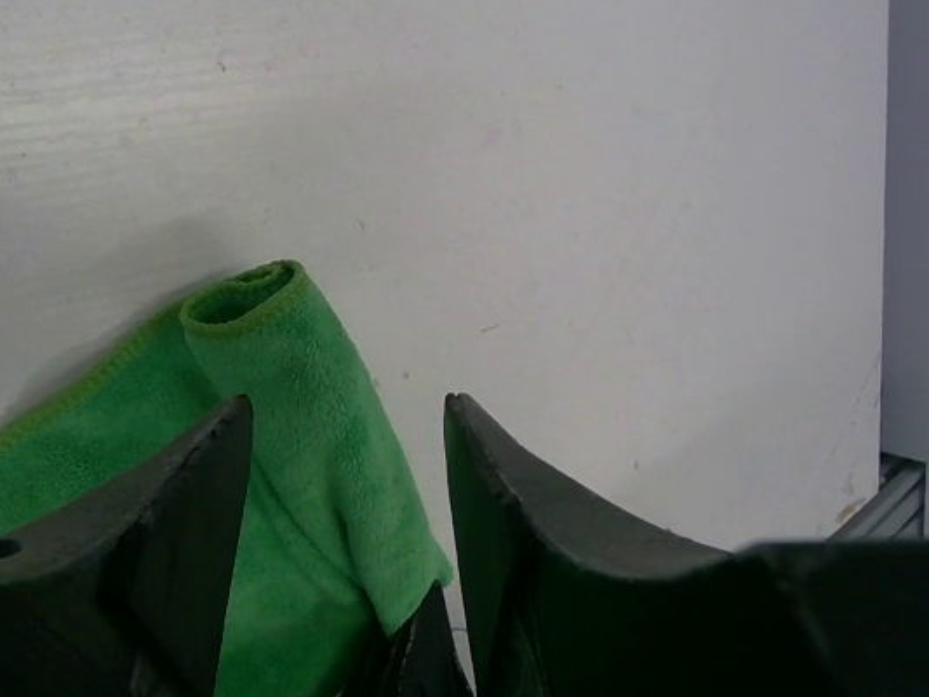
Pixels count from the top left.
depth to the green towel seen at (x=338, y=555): 24 centimeters.
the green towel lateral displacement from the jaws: Left: 1 centimeter.
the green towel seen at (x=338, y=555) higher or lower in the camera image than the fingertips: Lower.
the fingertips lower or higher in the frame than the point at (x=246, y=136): Lower.
